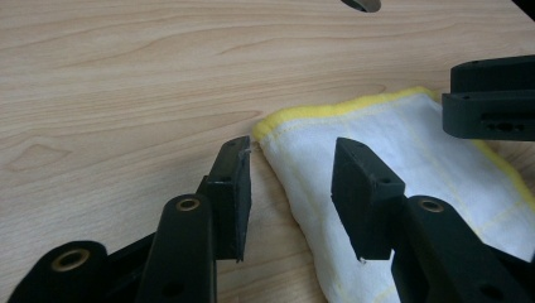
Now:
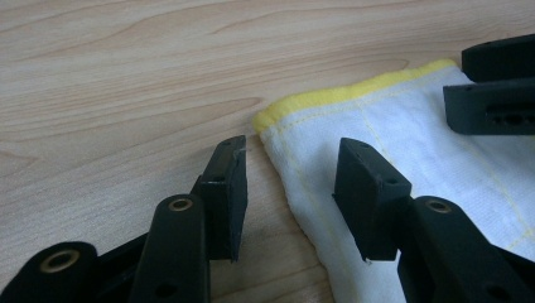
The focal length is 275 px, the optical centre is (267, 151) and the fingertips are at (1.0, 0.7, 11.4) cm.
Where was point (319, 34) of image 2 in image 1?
[311, 59]
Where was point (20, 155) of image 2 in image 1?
[56, 149]
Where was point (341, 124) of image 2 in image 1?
[327, 133]
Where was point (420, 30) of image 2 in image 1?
[397, 61]
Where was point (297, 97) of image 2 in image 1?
[289, 110]
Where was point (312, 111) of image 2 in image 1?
[302, 121]
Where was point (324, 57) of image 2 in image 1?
[315, 79]
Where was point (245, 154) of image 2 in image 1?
[249, 155]
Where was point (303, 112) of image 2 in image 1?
[294, 121]
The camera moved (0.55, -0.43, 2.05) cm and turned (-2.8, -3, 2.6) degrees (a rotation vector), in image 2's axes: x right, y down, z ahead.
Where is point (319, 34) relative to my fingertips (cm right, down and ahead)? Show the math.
Match in image 1: (311, 59)
Lens distortion: small
Without the rotation = (311, 59) rotated by (2.8, 3, -2.6) degrees = (322, 41)
Parallax in y = 41 − 34 = 7 px, too small to triangulate
Depth ≈ 16.0 cm
Right of the camera = (x − centre x) × depth ÷ focal length = (319 − 267) × 16.0 ÷ 275 = 3.0 cm
Down from the camera = (y − centre y) × depth ÷ focal length = (34 − 151) × 16.0 ÷ 275 = -6.8 cm
Offset = (right, down, depth) − fingertips = (3.0, -6.8, 16.0) − (1.0, 0.7, 11.4) = (2.0, -7.5, 4.6) cm
Is that point where the fingertips would close? no
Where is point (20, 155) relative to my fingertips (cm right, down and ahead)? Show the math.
Match in image 1: (56, 149)
Lens distortion: small
Without the rotation = (56, 149) rotated by (2.8, 3, -2.6) degrees = (78, 145)
Parallax in x = 78 − 20 = 58 px
Pixels from centre = 78 − 267 = -189 px
Depth = (focal length × move right − pixels from centre × move ahead) ÷ parallax = (275 × 0.55 − (-189) × 2.05) ÷ 58 = (151.25 − (-387.45)) ÷ 58 = 538.7 ÷ 58 = 9.3 cm
Right of the camera = (x − centre x) × depth ÷ focal length = (20 − 267) × 9.3 ÷ 275 = -8.4 cm
Down from the camera = (y − centre y) × depth ÷ focal length = (155 − 151) × 9.3 ÷ 275 = 0.1 cm
Offset = (right, down, depth) − fingertips = (-8.4, 0.1, 9.3) − (1.0, 0.7, 11.4) = (-9.4, -0.6, -2.1) cm
Is that point where the fingertips would close? no
